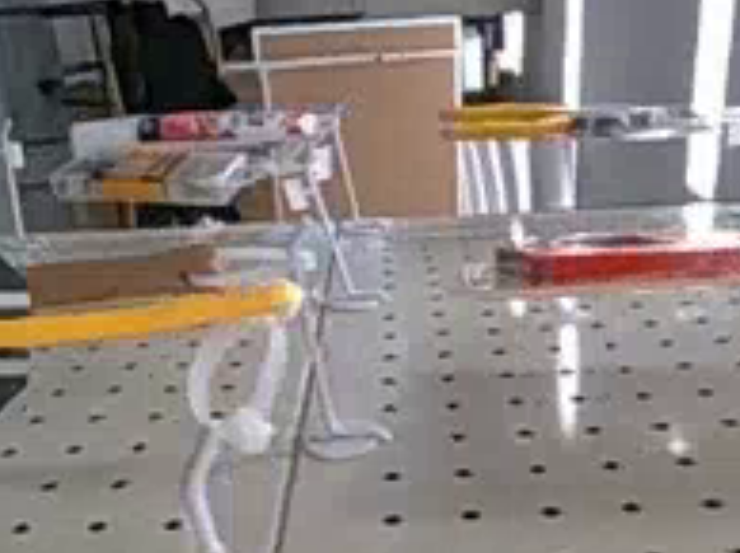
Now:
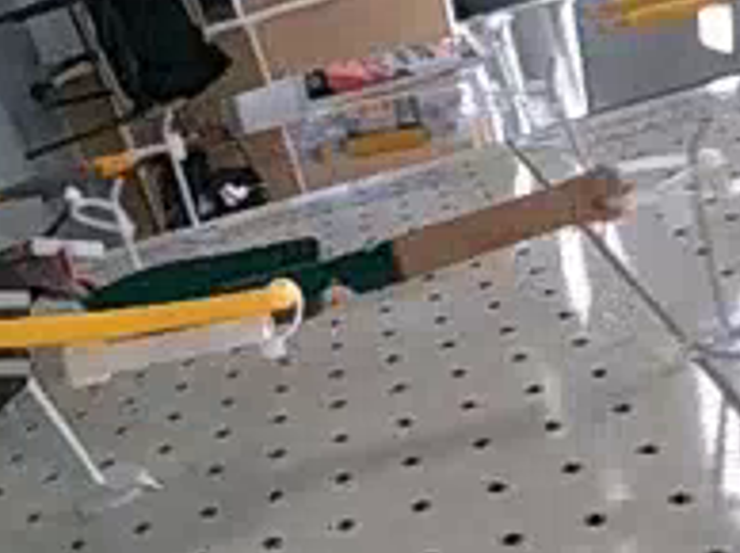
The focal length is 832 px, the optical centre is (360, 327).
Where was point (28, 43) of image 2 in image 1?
[50, 40]
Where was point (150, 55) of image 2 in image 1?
[155, 77]
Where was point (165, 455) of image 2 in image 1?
out of view
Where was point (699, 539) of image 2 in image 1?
out of view
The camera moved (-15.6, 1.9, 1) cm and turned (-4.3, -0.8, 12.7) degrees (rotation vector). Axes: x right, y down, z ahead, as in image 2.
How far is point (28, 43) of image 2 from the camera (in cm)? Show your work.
In image 1: (50, 40)
Lens distortion: small
Without the rotation = (50, 40) rotated by (4.3, 0.8, -12.7) degrees = (-8, 47)
Disparity in x = -8 - 28 = -36 px
Pixels from centre = -8 - 360 = -368 px
Depth = (focal length * move right - pixels from centre * move ahead) / disparity = (832 * (-15.6) - (-368) * 1) / (-36) = (-12979.2 - (-368)) / (-36) = -12611.2 / (-36) = 350.3 cm
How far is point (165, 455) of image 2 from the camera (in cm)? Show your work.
In image 1: out of view, so can't triangulate
Estimated depth: about 39.2 cm
